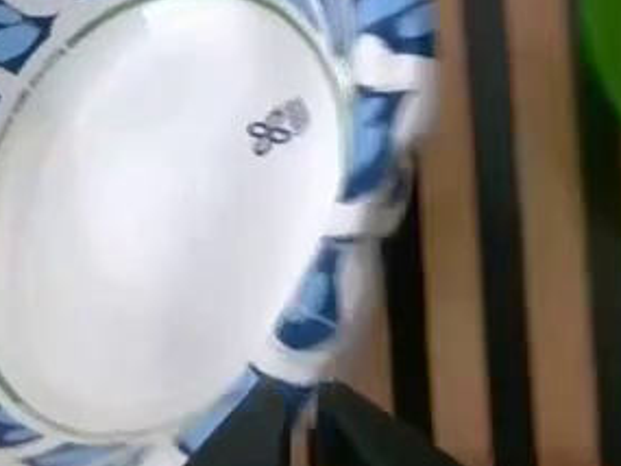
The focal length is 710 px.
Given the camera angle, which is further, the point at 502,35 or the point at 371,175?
the point at 502,35

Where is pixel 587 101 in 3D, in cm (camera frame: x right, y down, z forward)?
(7.7, -3.7, 21.1)

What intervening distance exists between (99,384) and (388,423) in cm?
11.7

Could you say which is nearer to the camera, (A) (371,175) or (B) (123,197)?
(A) (371,175)

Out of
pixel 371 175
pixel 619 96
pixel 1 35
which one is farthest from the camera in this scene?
pixel 1 35

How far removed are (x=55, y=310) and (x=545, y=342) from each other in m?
0.143

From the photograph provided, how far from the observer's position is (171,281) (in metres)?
0.184

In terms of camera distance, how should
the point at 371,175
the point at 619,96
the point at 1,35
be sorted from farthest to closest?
the point at 1,35, the point at 619,96, the point at 371,175

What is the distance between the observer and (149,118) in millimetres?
196

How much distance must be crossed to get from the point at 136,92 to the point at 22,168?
0.043 metres

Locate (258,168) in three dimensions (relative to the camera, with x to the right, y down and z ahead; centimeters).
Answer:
(-1.3, -1.6, 17.7)

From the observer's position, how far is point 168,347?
0.586 feet

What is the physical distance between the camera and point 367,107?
0.458ft

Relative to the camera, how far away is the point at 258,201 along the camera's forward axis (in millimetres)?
175

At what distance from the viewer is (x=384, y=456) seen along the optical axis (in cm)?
7.7

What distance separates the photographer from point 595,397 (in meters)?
0.208

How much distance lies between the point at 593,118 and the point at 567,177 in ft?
0.057

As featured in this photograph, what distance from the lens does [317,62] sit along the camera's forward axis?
16.9 cm

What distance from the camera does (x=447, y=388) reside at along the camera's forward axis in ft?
0.720

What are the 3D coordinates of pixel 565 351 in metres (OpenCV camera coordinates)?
(0.073, 0.035, 0.211)

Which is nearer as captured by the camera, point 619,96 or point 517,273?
point 619,96

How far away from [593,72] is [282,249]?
0.108m
